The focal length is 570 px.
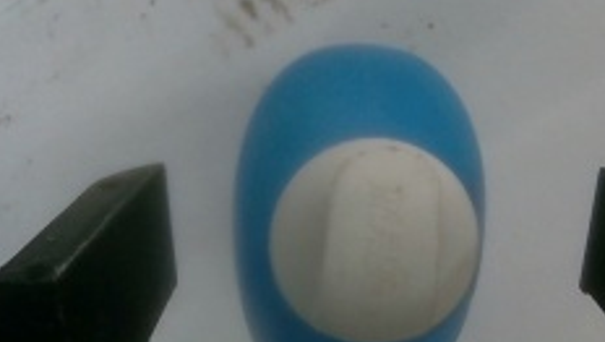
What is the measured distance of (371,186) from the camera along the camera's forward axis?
80 millimetres

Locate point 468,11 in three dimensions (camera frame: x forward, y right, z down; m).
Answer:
(0.267, 0.079, -0.076)

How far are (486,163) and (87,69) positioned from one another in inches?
7.74

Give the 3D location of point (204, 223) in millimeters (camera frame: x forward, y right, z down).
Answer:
(278, -47, 26)

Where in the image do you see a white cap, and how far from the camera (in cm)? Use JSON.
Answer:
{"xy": [371, 241], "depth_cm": 7.9}

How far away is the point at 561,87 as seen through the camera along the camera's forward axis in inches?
10.61

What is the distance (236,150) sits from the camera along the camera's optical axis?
27.5cm

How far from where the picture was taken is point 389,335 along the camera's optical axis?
0.09 m

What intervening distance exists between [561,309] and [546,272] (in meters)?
0.02

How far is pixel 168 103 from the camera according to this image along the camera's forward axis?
0.27 metres

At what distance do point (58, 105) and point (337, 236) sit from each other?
23.2 cm

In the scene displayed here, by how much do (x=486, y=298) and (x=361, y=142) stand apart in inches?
8.72

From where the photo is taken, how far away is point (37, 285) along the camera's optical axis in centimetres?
6.9

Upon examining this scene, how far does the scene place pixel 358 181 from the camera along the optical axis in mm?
80

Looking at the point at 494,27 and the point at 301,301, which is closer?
the point at 301,301

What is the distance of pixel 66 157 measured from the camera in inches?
10.87

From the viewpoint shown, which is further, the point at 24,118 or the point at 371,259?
the point at 24,118
